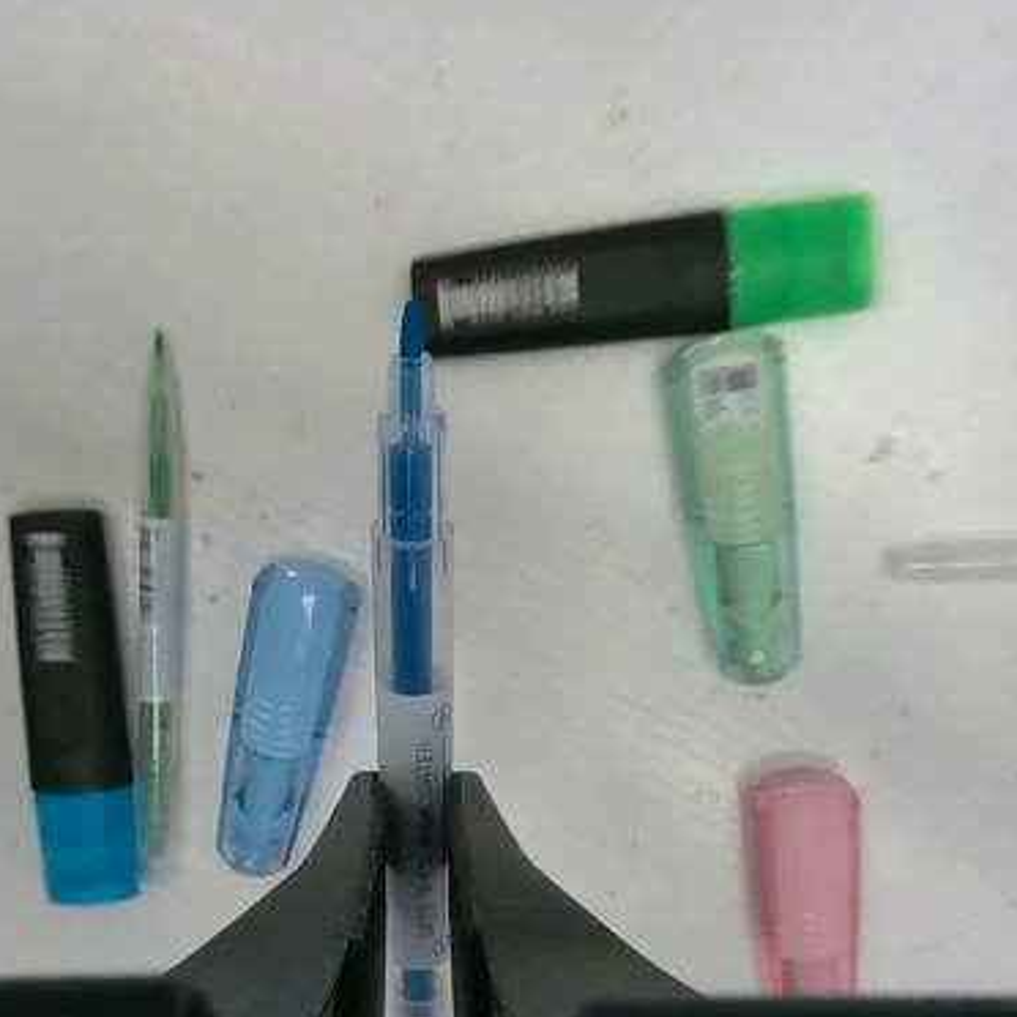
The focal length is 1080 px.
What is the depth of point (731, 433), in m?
0.251
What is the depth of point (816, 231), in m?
0.238
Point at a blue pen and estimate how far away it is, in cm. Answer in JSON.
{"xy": [414, 534], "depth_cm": 12.9}
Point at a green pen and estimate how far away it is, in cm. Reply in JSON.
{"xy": [157, 526], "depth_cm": 26.9}
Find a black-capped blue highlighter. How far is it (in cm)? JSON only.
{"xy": [66, 616], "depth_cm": 27.1}
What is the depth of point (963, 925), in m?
0.288
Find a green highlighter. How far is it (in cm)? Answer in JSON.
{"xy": [723, 381], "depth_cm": 24.8}
